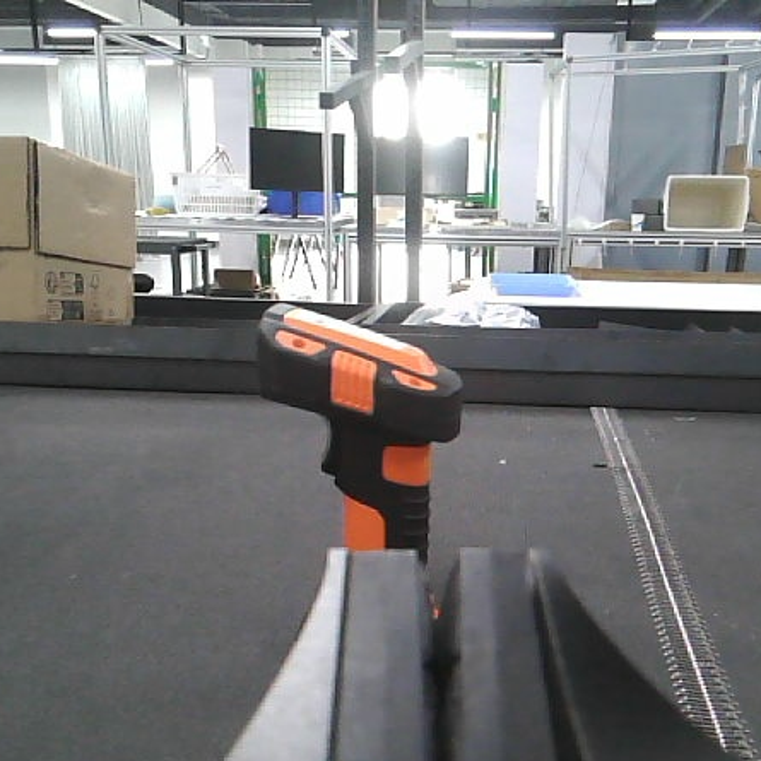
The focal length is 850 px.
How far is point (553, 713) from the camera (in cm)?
8.6
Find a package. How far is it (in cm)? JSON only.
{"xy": [11, 286], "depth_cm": 102.7}
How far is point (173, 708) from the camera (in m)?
0.407
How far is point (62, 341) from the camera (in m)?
1.005
